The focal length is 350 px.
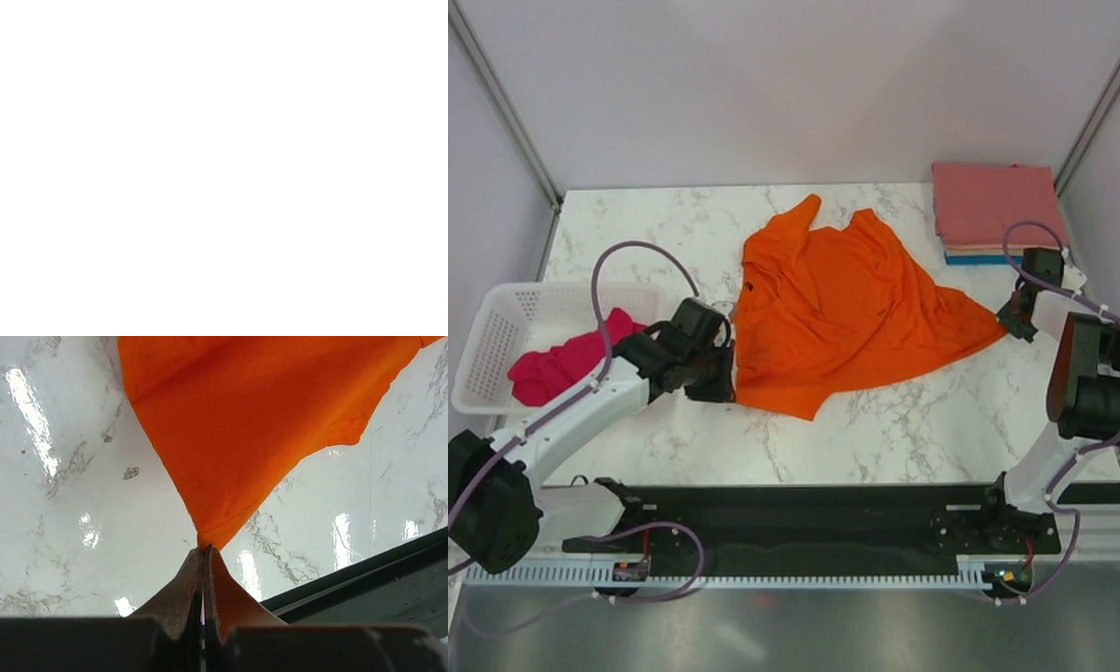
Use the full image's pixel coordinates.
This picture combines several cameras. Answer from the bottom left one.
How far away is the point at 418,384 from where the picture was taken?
0.823 ft

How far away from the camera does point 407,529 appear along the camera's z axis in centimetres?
31.0

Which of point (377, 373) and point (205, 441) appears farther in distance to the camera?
point (377, 373)

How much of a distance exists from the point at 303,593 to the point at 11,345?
0.267 m

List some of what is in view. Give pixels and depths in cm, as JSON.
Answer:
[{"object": "cloth", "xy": [255, 403], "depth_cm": 18.5}]

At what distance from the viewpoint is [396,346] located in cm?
21.0

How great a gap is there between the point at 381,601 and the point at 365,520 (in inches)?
3.82

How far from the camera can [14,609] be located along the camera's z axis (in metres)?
0.218

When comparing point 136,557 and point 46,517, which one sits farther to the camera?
point 136,557

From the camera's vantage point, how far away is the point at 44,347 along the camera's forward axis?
169 mm

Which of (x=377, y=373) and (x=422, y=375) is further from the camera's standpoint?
(x=422, y=375)

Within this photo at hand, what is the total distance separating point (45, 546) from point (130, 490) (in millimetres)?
63

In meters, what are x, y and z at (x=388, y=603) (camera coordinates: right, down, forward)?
(0.158, 0.096, 0.340)

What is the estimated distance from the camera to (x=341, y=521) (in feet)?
0.919

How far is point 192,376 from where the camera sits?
7.10 inches

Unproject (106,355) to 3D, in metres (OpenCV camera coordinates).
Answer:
(-0.061, -0.077, 0.179)

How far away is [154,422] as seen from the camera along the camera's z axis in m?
0.181

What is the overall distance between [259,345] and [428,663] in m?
0.182
